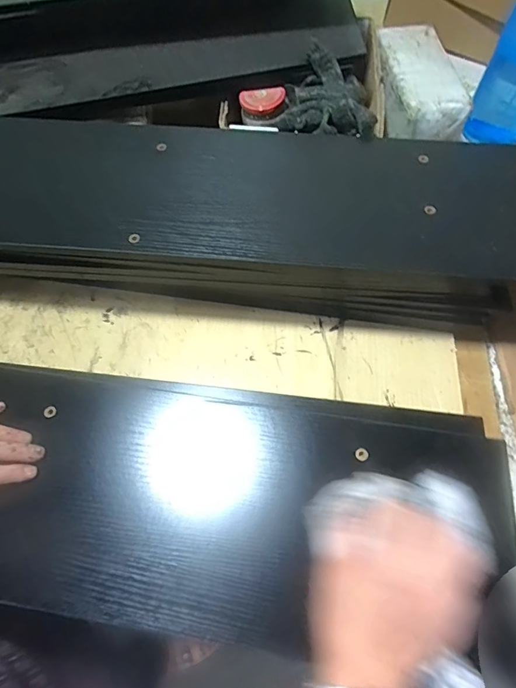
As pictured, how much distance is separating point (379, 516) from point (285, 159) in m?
0.42

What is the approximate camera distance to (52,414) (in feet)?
1.45

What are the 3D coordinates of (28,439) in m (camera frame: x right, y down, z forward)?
(-0.235, 0.098, 0.423)

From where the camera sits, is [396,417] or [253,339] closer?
[396,417]

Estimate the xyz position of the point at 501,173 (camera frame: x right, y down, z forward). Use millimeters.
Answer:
(291, -204, 494)

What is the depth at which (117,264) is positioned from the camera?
49.4cm

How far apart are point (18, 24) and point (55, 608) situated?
0.79 meters

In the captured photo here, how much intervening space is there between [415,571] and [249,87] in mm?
604

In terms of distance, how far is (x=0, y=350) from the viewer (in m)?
0.53

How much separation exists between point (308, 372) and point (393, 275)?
152mm

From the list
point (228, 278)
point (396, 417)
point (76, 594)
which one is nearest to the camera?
point (76, 594)

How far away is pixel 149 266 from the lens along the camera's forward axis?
0.49m

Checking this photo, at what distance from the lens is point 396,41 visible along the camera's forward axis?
0.66 metres

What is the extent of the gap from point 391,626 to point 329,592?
4.4 centimetres

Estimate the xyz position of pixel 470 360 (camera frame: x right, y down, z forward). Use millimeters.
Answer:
(274, 21, 532)

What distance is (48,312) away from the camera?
0.56m

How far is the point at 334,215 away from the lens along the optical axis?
0.49 meters

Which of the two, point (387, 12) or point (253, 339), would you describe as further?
point (387, 12)

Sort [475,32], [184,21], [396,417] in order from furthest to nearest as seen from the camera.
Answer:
[475,32]
[184,21]
[396,417]

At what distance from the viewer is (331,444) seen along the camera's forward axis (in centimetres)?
42.6

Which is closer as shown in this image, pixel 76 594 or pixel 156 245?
pixel 76 594

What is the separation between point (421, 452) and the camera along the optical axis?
414mm

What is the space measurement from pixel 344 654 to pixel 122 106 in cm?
70.4
